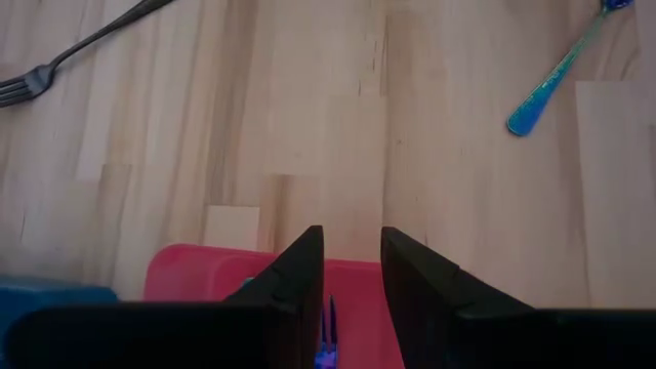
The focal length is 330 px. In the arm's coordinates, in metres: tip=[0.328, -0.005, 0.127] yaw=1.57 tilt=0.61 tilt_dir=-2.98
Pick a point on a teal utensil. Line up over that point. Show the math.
Teal utensil: pixel (523, 121)
Going straight down, the gripper lands at: (367, 261)
Offset right in the picture ~ 0.119 m
Offset up in the picture ~ 0.099 m
Picture right, in the arm's axes = (cos(yaw), sin(yaw)) = (cos(1.57), sin(1.57)) = (0.001, 1.000)
Picture up, in the arm's axes = (-sin(yaw), cos(yaw)) = (-1.000, 0.001)
Move = offset right * picture right + offset up * picture up = 0.119 * (0.001, 1.000) + 0.099 * (-1.000, 0.001) = (-0.099, 0.119) m
New position = tip + move = (0.328, -0.005) + (-0.099, 0.119) = (0.229, 0.114) m
Distance to move = sqrt((-0.099)**2 + 0.119**2) = 0.155 m
Lined up before moving (within 0.02 m)? 0.155 >= 0.02, so no
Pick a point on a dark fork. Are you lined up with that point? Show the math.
Dark fork: pixel (22, 88)
Going straight down, the gripper lands at: (367, 261)
Offset right in the picture ~ -0.296 m
Offset up in the picture ~ 0.150 m
Picture right, in the arm's axes = (cos(yaw), sin(yaw)) = (cos(1.57), sin(1.57)) = (0.001, 1.000)
Picture up, in the arm's axes = (-sin(yaw), cos(yaw)) = (-1.000, 0.001)
Move = offset right * picture right + offset up * picture up = -0.296 * (0.001, 1.000) + 0.150 * (-1.000, 0.001) = (-0.150, -0.296) m
New position = tip + move = (0.328, -0.005) + (-0.150, -0.296) = (0.178, -0.301) m
Distance to move = sqrt((-0.150)**2 + (-0.296)**2) = 0.332 m
Lined up (within 0.02 m)? 0.332 >= 0.02, so no
